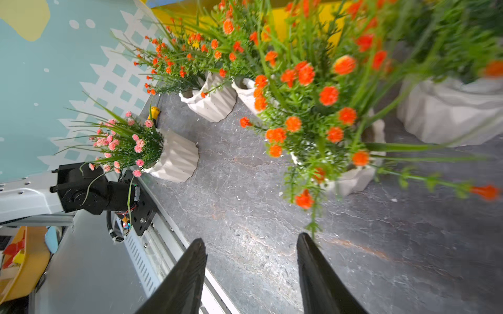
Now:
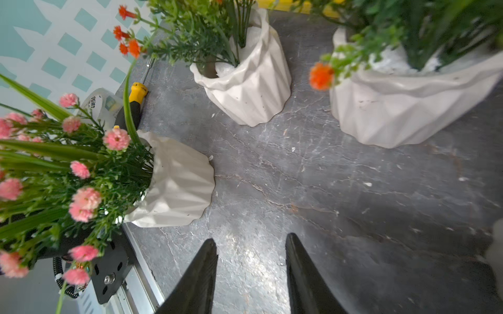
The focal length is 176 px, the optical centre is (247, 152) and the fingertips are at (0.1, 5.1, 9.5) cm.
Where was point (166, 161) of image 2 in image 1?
[169, 140]
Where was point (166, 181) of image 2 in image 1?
[170, 150]
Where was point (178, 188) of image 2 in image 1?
[176, 154]
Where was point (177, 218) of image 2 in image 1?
[177, 173]
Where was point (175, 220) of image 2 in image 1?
[176, 173]
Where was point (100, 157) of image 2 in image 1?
[141, 135]
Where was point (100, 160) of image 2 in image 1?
[141, 135]
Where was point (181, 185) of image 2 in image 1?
[178, 153]
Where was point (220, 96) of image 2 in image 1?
[194, 106]
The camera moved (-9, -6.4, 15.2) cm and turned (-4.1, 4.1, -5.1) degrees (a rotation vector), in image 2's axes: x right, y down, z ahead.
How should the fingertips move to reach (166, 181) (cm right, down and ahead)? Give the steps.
Match in image 1: (170, 150)
Lens distortion: small
Corrected for the turn = (170, 150) rotated by (4.1, -4.1, 5.1) degrees = (155, 129)
Disparity in y = 129 - 181 = -52 px
Pixels from centre = 129 - 152 = -23 px
Depth = (focal length · move down - pixels from centre · move ahead) / disparity = (176 · (-6.4) - (-23) · 15.2) / (-52) = (-1126.4 - (-349.6)) / (-52) = -776.8 / (-52) = 14.9 cm
Right of the camera = (x - centre x) · depth / focal length = (166 - 247) · 14.9 / 176 = -6.9 cm
Down from the camera = (y - centre y) · depth / focal length = (181 - 152) · 14.9 / 176 = 2.5 cm
From the fingertips = (right, down, depth) - fingertips = (-6.9, 2.5, 14.9) - (0.1, 5.1, 9.5) = (-7.0, -2.6, 5.4) cm
Between the fingers? no
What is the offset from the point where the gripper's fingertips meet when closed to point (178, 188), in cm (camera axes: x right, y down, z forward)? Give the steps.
Match in image 1: (176, 154)
Lens distortion: small
Corrected for the turn = (176, 154) rotated by (4.1, -4.1, 5.1) degrees = (161, 134)
Disparity in y = 134 - 188 = -54 px
Pixels from centre = 134 - 152 = -18 px
Depth = (focal length · move down - pixels from centre · move ahead) / disparity = (176 · (-6.4) - (-18) · 15.2) / (-54) = (-1126.4 - (-273.6)) / (-54) = -852.8 / (-54) = 15.8 cm
Right of the camera ≈ -6.2 cm
Down from the camera ≈ 3.1 cm
From the fingertips = (right, down, depth) - fingertips = (-6.2, 3.1, 15.8) - (0.1, 5.1, 9.5) = (-6.3, -2.0, 6.3) cm
Between the fingers? no
